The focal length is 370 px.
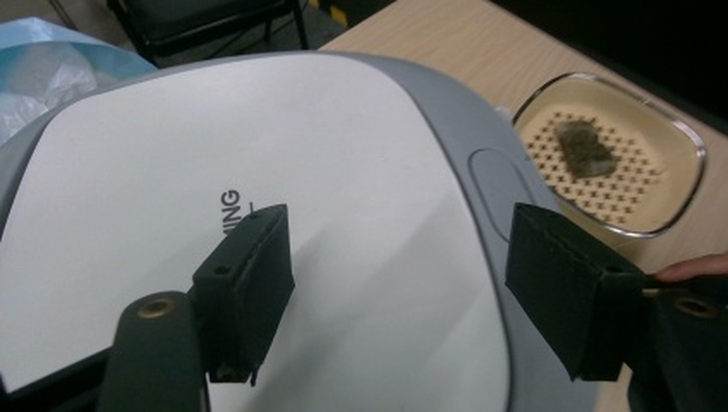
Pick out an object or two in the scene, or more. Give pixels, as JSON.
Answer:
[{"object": "lid", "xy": [344, 213]}]

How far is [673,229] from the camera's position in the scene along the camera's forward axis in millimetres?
413

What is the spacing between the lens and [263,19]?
0.97 meters

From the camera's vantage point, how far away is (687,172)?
0.30m

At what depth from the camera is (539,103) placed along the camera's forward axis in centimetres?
33.5

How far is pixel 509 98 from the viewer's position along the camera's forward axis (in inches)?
19.71

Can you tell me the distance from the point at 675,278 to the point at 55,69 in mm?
422

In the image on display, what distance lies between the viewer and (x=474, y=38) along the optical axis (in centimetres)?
55.8

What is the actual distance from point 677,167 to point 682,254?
0.15 meters

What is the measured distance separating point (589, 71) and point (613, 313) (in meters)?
0.60

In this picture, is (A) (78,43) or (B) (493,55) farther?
(B) (493,55)

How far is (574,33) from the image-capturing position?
0.65 meters

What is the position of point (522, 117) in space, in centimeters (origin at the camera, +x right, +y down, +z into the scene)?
(13.8, -7.6, 31.9)

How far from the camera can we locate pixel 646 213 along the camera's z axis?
0.971ft

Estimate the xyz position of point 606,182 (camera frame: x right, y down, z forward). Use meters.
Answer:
(0.208, -0.019, 0.313)

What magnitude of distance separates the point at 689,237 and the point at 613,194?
18.7cm

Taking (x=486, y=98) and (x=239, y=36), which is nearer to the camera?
(x=486, y=98)

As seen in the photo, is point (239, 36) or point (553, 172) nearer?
point (553, 172)
